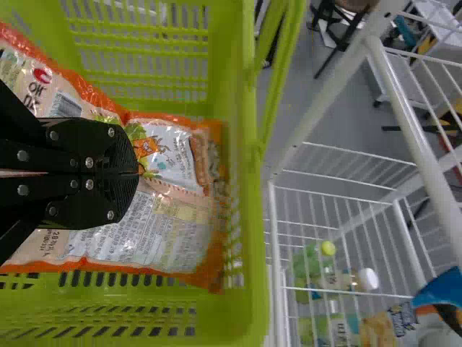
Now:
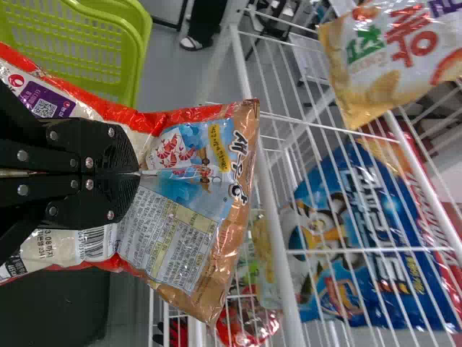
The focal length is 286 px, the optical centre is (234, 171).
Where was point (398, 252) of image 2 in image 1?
out of view
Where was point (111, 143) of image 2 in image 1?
on the gripper
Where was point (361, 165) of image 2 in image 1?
out of view
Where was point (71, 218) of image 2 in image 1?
on the gripper
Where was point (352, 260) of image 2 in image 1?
out of view
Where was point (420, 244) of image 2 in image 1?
out of view
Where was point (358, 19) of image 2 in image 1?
out of view
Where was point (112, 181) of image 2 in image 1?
on the gripper
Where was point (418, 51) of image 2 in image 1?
out of view
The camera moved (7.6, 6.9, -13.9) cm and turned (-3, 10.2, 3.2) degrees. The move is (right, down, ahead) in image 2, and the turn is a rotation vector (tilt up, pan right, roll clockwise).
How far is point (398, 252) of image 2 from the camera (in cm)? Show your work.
Match in image 1: out of view, so can't triangulate
Estimated depth ≈ 35.0 cm
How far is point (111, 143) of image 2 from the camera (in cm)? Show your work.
Match in image 1: it moves with the camera, so can't triangulate
Estimated depth ≈ 15.1 cm
